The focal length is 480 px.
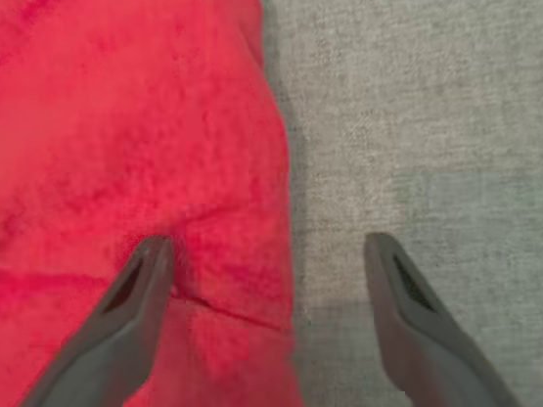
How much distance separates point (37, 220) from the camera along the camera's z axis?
0.120m

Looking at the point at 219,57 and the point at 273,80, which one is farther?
the point at 273,80

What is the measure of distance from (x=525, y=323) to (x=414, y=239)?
32 millimetres

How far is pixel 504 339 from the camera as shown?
117 mm

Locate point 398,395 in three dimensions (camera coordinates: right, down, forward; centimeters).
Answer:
(3.1, 4.8, 12.1)

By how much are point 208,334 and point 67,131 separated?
5.9 cm

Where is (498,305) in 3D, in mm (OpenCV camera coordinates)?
(54, 24, 118)

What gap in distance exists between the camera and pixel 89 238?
4.83 inches

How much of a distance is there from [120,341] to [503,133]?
99 millimetres

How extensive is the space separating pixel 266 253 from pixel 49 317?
59 millimetres

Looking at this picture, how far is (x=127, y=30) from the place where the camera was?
0.117 m

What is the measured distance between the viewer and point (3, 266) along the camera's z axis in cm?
12.5

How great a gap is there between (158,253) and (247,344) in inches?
1.23

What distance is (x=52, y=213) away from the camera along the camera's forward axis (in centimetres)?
12.0

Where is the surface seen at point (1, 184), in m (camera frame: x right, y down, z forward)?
(-0.067, -0.005, 0.116)

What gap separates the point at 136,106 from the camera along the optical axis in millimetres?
116

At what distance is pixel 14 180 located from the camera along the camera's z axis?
116 millimetres

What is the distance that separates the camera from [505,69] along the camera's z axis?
120mm

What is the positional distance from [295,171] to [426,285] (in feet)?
0.158
